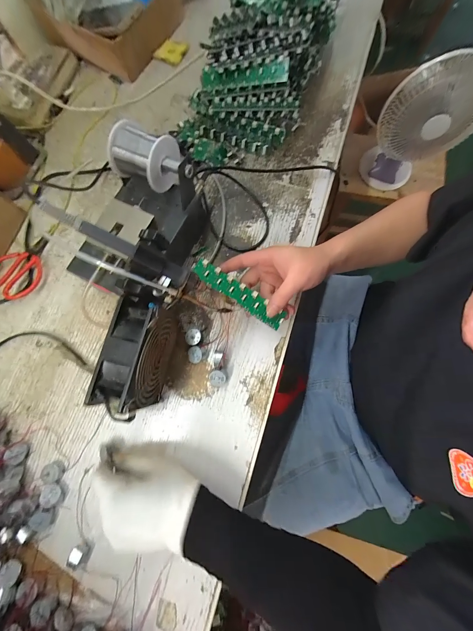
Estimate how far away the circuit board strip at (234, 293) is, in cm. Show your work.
Endpoints: (194, 263), (282, 322)
Actual size: about 14.1 cm
Size in the image = sqrt((282 - 194)^2 + (322 - 263)^2) = 106 px
Focal length: about 260 px
Depth = focal length * actual size / size in the image = 260 * 14.1 / 106 = 34.6 cm
